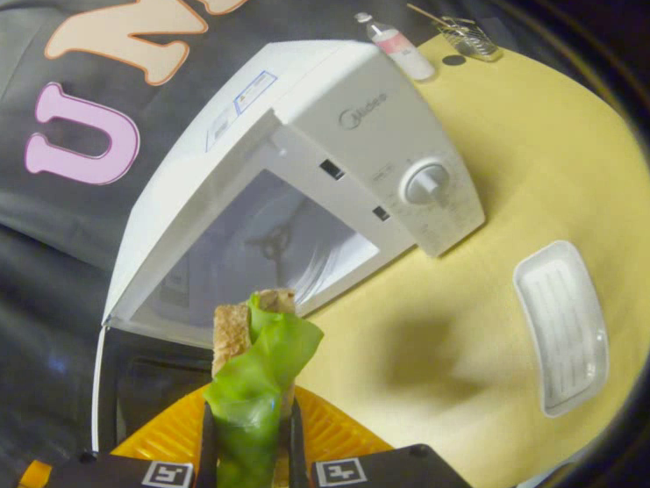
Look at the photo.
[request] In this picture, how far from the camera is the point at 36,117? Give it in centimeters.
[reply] 29.9 centimeters
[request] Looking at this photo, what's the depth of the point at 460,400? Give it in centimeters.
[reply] 21.9 centimeters
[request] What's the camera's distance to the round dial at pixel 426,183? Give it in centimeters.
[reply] 20.9 centimeters
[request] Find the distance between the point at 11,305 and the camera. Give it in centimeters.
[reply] 39.4 centimeters
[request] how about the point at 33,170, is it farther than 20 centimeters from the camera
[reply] yes
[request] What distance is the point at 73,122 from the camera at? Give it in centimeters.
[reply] 36.8 centimeters
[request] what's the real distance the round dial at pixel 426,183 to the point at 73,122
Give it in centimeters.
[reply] 66.5 centimeters
